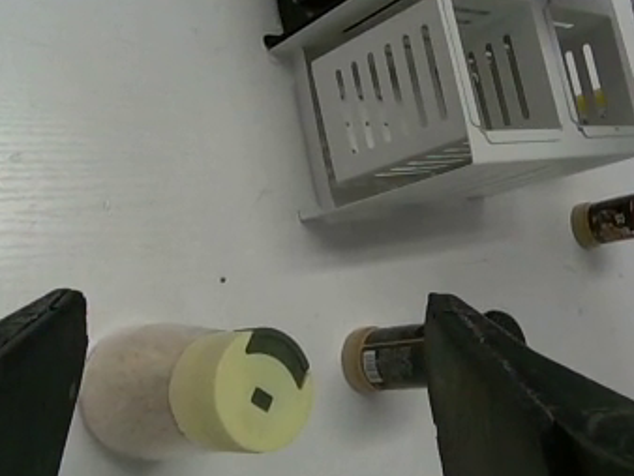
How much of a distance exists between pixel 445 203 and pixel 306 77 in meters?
0.151

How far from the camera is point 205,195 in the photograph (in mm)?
407

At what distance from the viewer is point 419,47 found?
0.379m

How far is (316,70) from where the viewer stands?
17.40 inches

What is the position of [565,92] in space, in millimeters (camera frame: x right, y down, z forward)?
(139, -82, 419)

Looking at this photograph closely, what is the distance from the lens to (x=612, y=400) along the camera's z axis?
9.2cm

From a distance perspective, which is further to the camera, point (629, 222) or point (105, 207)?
point (629, 222)

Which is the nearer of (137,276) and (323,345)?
(137,276)

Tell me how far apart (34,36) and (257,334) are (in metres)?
0.195

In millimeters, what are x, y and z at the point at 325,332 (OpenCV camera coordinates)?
(5, 57, 446)

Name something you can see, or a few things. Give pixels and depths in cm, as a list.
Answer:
- tall dark bottle (396, 358): 41.8 cm
- cream conical bottle (190, 386): 27.8 cm

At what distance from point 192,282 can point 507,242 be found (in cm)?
28.7

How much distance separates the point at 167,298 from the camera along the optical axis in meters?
0.380

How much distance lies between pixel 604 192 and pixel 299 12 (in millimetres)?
384

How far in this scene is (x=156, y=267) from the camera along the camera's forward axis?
1.244 ft

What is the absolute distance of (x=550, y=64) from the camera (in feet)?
1.361

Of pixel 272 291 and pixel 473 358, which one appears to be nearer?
pixel 473 358

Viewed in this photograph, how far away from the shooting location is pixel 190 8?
0.422 m
